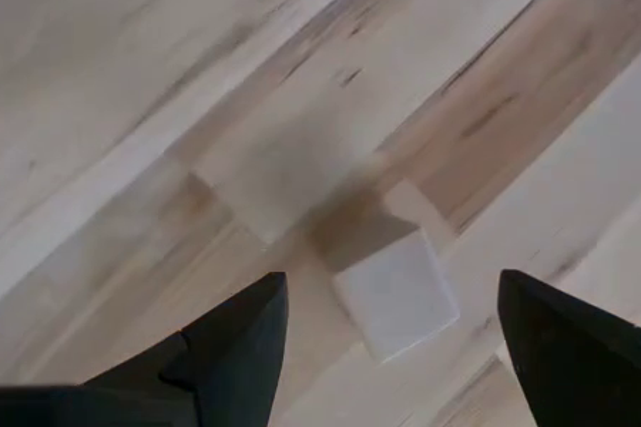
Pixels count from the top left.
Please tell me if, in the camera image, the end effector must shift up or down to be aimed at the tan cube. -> Down
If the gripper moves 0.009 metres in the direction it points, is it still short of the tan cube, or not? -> Yes
